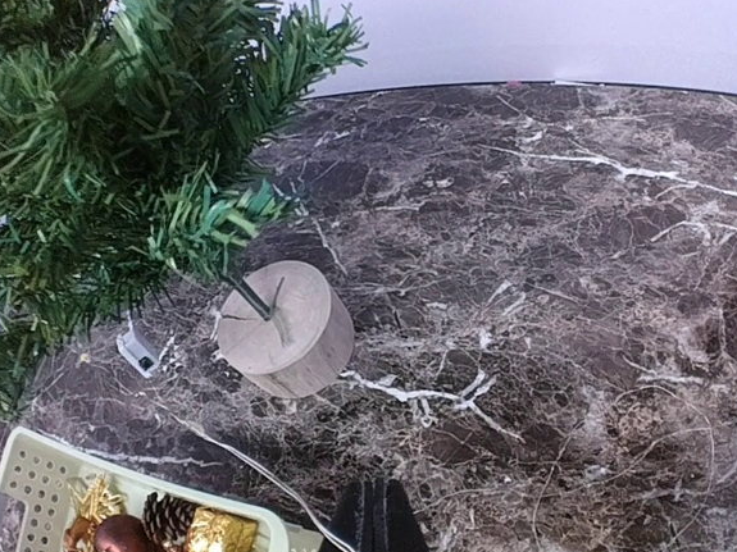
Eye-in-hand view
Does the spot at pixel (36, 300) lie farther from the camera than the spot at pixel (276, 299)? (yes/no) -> no
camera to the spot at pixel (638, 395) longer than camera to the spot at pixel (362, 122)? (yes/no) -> no
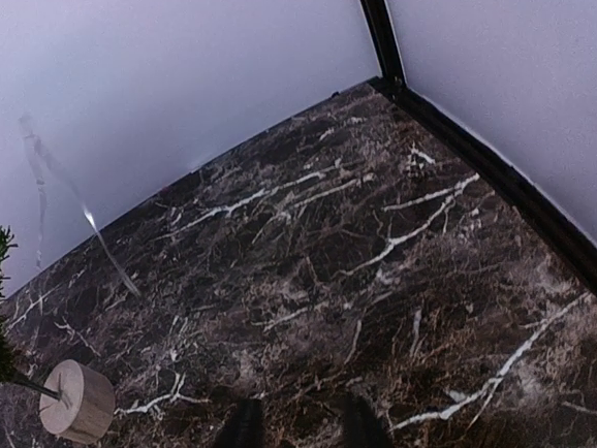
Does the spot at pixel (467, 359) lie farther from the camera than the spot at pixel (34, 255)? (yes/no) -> no
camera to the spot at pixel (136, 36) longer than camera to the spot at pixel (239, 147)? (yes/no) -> no
